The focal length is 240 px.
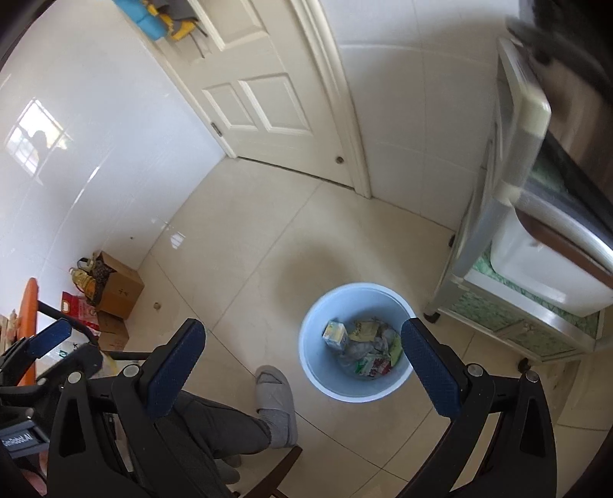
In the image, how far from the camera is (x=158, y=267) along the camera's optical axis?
114.1 centimetres

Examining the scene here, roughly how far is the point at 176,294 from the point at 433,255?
1.090m

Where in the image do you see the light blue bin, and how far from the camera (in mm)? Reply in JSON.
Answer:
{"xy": [318, 377], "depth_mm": 442}

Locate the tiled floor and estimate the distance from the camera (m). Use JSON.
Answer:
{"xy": [245, 245], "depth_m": 0.987}

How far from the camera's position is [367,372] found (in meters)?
0.576

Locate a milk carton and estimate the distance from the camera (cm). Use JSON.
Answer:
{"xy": [335, 335], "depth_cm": 55.6}

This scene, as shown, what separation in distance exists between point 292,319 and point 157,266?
86.7 centimetres

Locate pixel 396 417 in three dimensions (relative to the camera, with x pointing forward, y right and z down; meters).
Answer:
(0.527, 0.286, 0.485)

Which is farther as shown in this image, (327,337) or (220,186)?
(220,186)

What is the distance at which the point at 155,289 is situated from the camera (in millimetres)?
1077

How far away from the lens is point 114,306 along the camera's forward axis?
37.90 inches

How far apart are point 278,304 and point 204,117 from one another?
1.058 metres

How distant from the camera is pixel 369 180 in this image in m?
0.799

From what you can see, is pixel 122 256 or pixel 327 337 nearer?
pixel 327 337

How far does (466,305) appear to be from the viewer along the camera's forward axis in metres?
0.406

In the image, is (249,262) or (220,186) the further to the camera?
(220,186)

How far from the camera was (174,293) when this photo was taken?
101.4cm

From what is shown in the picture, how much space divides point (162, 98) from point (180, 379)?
1.367 metres

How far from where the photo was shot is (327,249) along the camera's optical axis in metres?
0.848

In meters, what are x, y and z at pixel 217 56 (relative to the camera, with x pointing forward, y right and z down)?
(0.598, -0.297, -0.708)
